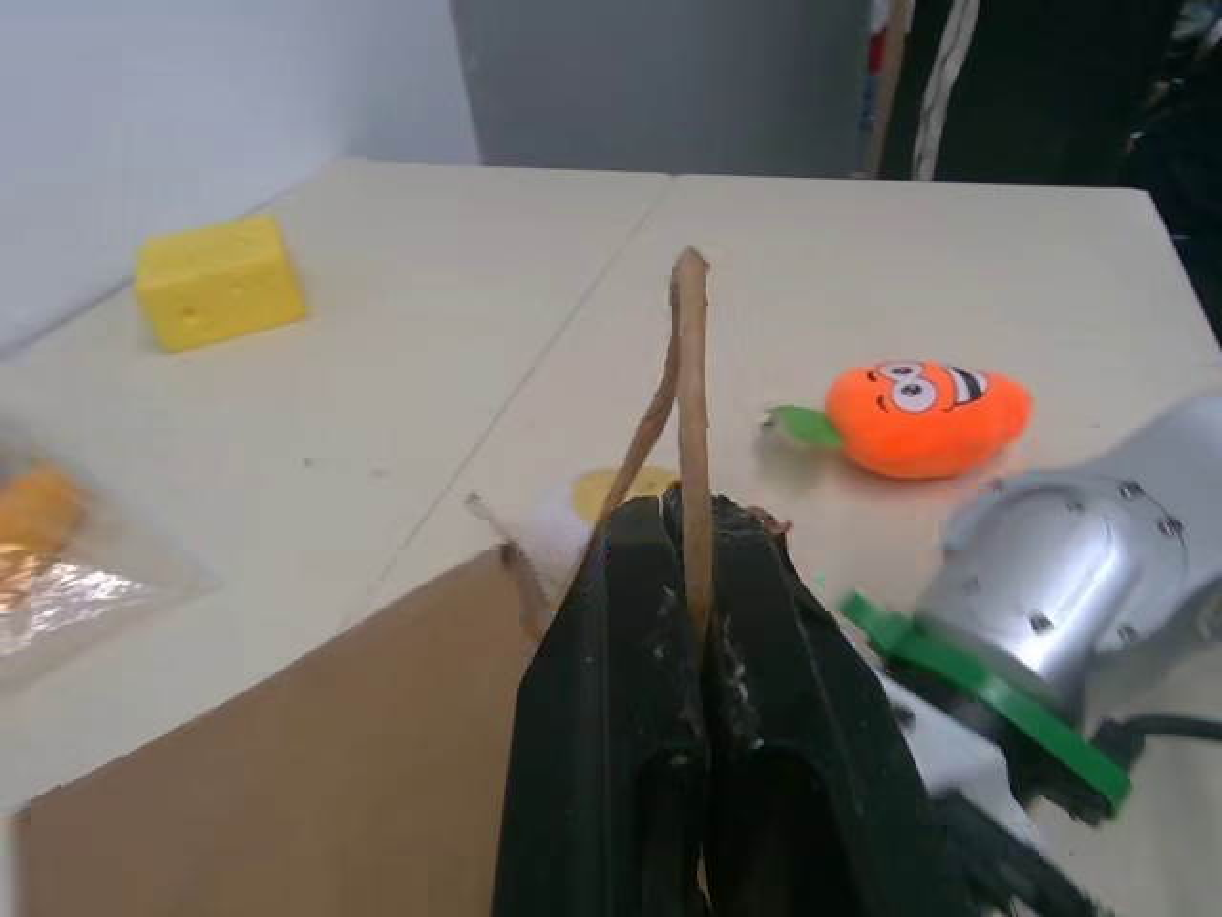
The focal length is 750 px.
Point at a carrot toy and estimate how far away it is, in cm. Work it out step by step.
Pixel: (905, 419)
Endpoints: (779, 406), (1022, 431)
Span in the image = √((1022 − 779)² + (431 − 406)²) = 244 px
Actual span ≈ 11.0 cm
Distance from the camera = focal length × actual span / span in the image = 750 × 11.0 / 244 = 33.8 cm
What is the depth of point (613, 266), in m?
0.568
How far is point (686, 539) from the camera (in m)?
0.073
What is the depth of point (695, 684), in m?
0.060
